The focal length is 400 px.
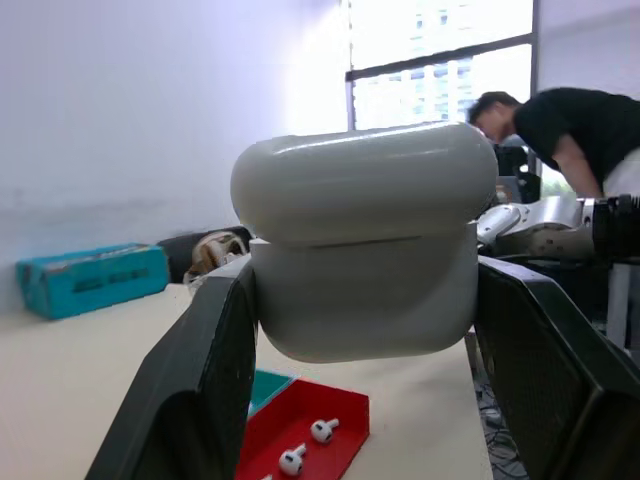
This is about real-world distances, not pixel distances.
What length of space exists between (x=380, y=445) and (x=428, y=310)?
288 millimetres

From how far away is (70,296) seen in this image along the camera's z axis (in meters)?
0.731

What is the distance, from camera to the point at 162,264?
0.860 m

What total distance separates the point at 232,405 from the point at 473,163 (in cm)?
6.3

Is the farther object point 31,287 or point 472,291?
point 31,287

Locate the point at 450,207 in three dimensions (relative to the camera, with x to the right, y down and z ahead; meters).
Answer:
(0.025, -0.007, 0.075)

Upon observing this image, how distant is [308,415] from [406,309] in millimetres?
309

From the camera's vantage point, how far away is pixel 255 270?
3.62 inches

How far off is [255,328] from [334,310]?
0.019 metres

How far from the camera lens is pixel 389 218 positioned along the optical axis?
3.01 inches

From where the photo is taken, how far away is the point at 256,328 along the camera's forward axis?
0.306 feet

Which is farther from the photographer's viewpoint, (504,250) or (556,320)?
(504,250)

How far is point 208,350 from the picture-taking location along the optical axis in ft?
0.207

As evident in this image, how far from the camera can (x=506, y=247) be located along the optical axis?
0.372 m

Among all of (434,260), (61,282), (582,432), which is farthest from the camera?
(61,282)

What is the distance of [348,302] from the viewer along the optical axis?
0.289ft

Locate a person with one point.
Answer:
[571,125]

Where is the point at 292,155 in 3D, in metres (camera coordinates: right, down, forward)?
(-0.005, -0.017, 0.075)
